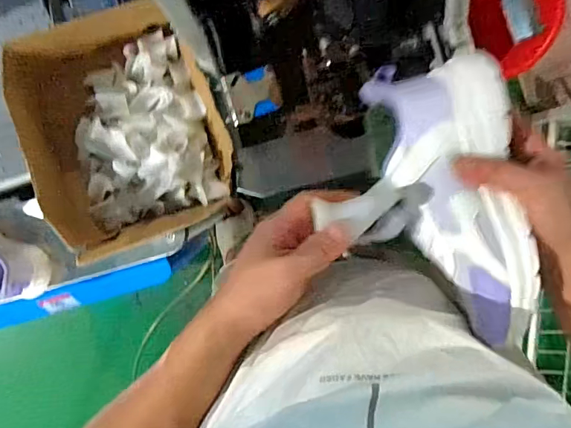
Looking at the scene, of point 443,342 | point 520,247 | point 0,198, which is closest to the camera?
point 443,342

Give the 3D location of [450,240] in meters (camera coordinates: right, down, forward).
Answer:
(0.140, 0.022, 0.417)

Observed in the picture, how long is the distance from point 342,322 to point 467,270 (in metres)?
0.119

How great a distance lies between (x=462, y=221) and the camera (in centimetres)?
41.5

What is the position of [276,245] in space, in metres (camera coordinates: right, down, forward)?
(-0.009, 0.026, 0.384)

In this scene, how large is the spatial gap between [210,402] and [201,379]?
0.084 feet

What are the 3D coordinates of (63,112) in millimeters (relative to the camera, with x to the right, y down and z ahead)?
(-342, -156, 644)

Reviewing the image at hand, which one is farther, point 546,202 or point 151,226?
point 151,226

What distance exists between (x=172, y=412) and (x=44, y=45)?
0.535 meters

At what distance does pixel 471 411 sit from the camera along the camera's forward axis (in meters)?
0.302

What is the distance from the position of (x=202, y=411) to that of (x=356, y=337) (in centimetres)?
14.9

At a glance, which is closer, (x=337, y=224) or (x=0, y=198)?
(x=337, y=224)

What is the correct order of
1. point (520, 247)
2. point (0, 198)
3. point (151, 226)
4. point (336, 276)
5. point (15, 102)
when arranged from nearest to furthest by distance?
point (520, 247) → point (336, 276) → point (15, 102) → point (151, 226) → point (0, 198)

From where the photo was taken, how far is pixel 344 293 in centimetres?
42.1

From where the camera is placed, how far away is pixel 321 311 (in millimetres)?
403

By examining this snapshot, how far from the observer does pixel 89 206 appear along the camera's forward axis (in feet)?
2.235

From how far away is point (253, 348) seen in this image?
408 mm

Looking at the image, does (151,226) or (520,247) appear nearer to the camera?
(520,247)

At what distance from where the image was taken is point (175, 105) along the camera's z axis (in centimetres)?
67.6

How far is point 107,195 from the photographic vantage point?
0.678 metres

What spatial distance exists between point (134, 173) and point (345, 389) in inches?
18.75

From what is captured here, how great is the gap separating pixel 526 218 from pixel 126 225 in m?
0.530

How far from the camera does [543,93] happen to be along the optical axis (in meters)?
1.314
